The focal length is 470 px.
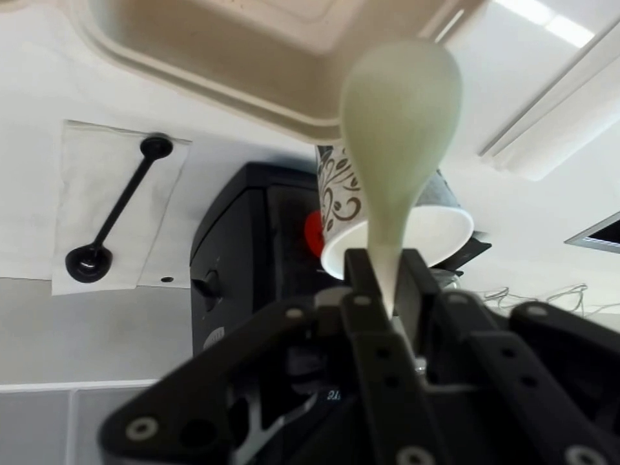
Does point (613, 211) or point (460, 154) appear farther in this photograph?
point (613, 211)

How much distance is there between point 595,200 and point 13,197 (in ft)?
1.866

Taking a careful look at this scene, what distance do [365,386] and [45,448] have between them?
482 mm

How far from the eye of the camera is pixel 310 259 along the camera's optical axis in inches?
12.83

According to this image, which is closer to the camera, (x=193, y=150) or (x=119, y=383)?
(x=193, y=150)

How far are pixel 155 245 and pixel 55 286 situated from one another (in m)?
0.121

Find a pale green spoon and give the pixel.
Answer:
(402, 110)

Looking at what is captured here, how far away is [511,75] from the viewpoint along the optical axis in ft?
1.095

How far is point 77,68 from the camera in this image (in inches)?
10.27

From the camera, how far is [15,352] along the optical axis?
44.1 cm

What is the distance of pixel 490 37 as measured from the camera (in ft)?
0.987

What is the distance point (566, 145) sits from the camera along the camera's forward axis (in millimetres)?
401

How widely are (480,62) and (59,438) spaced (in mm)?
496

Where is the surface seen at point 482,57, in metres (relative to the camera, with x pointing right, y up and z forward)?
(0.112, 0.115, 0.314)

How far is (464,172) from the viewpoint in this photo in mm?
436

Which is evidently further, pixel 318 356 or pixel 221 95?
pixel 221 95

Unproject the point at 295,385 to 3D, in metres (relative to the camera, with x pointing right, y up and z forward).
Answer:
(-0.004, -0.039, 0.122)

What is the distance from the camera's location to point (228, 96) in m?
0.241
